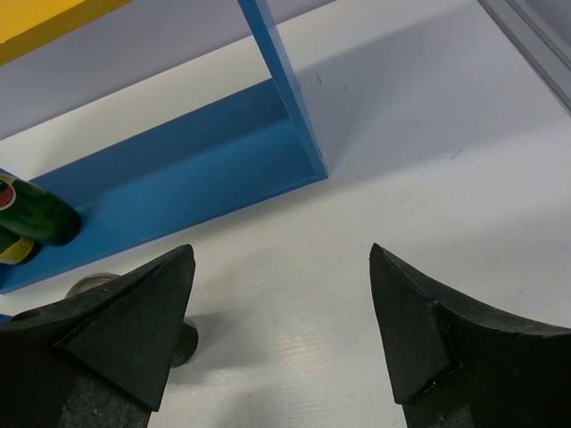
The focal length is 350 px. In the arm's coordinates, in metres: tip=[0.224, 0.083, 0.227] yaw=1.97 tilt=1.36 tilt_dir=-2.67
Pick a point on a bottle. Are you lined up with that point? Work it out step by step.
Bottle: at (32, 213)
Spot straight below the gripper: (361, 332)
Gap right in the picture ~ -0.394 m
Gap up in the picture ~ 0.147 m
Picture right, in the arm's axes = (cos(yaw), sin(yaw)) = (cos(1.97), sin(1.97)) = (-0.389, 0.921)
Picture up, in the arm's axes = (-sin(yaw), cos(yaw)) = (-0.921, -0.389)
Move = gap right * picture right + gap up * picture up = -0.394 * (-0.389, 0.921) + 0.147 * (-0.921, -0.389) = (0.018, -0.420) m
Goal = tip + move = (0.224, 0.083) + (0.018, -0.420) = (0.242, -0.337) m
Length of the move = sqrt(0.018**2 + (-0.420)**2) = 0.420 m
Lined up (within 0.02 m)? 0.420 >= 0.02, so no
